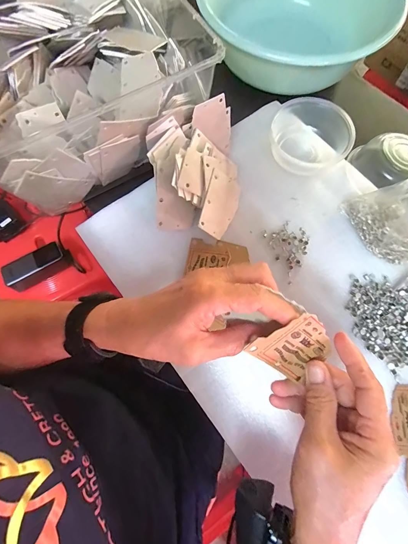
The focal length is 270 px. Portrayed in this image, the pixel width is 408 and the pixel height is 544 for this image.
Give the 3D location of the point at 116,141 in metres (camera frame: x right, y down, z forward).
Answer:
(-0.102, -0.156, 0.320)

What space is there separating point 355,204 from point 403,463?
30.3 centimetres

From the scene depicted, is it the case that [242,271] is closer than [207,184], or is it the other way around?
[242,271]

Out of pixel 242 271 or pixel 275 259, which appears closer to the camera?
pixel 242 271

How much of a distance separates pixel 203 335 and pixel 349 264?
0.818ft

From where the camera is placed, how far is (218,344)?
21.1 cm

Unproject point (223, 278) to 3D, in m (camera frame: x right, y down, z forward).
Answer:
(0.015, 0.004, 0.207)

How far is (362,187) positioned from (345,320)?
0.653 feet

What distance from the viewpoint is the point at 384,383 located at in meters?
0.32

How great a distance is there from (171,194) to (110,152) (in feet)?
0.29

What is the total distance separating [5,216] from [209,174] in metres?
0.57

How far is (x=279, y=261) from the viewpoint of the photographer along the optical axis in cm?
35.6

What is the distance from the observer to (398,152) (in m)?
0.36

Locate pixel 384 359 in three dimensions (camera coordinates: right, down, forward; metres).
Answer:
(0.214, 0.101, 0.323)

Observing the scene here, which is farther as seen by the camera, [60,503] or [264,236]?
[264,236]

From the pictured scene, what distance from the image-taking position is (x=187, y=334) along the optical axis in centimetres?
20.3

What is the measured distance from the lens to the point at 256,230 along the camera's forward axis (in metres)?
0.37

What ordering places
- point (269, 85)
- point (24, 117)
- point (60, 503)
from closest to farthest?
point (60, 503) → point (24, 117) → point (269, 85)

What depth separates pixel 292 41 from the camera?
1.606 feet

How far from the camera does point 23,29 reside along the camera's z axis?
345 millimetres

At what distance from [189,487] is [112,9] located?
2.161 feet

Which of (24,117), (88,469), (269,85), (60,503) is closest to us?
(60,503)

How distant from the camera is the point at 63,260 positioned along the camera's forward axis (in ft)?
2.05
